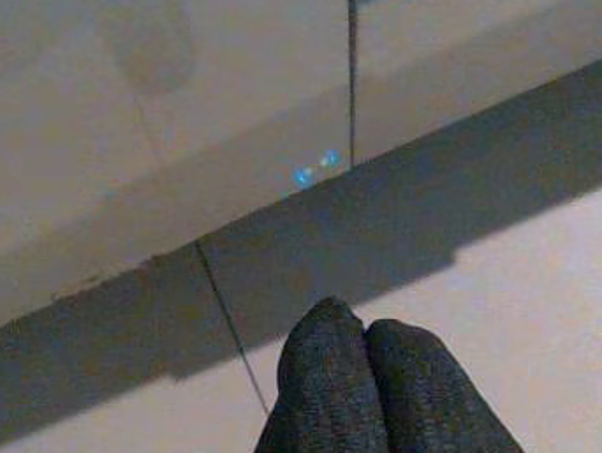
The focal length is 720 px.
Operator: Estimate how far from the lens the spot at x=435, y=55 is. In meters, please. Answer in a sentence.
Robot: I'd say 0.429 m.
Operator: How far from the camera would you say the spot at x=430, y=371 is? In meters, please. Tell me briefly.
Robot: About 0.076 m from the camera.
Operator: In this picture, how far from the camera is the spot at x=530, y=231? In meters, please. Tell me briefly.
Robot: Around 0.626 m.
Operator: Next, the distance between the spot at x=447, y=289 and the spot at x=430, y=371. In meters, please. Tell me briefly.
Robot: About 0.559 m apart.
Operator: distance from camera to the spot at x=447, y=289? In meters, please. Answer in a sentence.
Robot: I'd estimate 0.622 m.
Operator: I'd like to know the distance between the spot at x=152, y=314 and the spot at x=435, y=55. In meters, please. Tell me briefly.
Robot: ~0.344 m
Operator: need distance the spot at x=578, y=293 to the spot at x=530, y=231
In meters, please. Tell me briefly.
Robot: 0.067 m or so.
